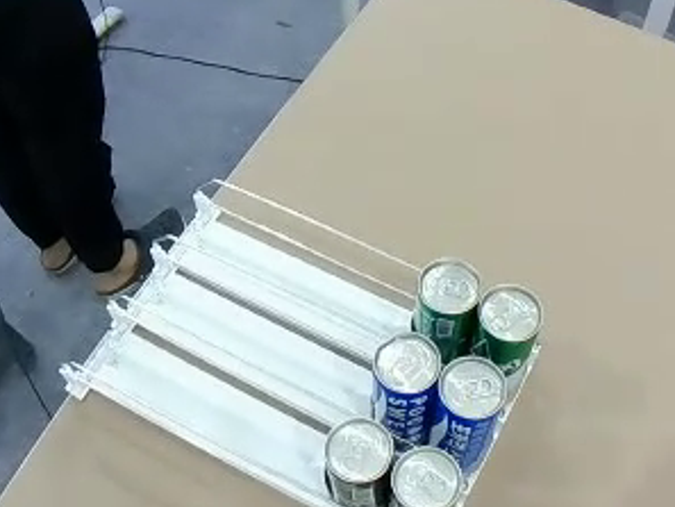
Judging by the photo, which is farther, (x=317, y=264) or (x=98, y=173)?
(x=98, y=173)

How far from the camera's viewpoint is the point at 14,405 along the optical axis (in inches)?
67.65

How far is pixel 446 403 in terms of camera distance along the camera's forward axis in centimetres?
58.6

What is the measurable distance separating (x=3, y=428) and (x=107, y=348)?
1.092 meters

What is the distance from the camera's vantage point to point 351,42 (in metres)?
1.003

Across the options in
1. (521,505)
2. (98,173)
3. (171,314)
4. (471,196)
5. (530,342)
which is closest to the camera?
(530,342)

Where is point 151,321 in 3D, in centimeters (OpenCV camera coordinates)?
(-18.3, 6.5, 78.8)

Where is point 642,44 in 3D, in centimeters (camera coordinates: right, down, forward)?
(39.4, -28.1, 100.2)

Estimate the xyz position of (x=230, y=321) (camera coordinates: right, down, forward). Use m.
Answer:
(-0.104, 0.065, 0.786)

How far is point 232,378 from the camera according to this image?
756mm

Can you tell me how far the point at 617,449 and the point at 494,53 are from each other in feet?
1.695

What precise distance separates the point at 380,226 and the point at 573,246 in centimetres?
20.3

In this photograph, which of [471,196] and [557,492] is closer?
[557,492]

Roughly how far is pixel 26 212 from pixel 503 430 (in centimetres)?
129.5

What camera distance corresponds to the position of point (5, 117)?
1.449m

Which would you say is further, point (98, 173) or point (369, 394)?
point (98, 173)

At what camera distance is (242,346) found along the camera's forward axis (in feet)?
2.525

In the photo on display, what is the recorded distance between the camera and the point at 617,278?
0.808 metres

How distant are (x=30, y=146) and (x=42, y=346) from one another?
0.586 meters

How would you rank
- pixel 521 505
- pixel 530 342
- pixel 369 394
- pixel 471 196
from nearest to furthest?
pixel 530 342 → pixel 521 505 → pixel 369 394 → pixel 471 196

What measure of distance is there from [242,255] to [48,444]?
269mm

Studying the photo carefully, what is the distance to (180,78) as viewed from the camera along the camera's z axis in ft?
7.466

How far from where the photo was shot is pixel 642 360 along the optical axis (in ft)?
2.478
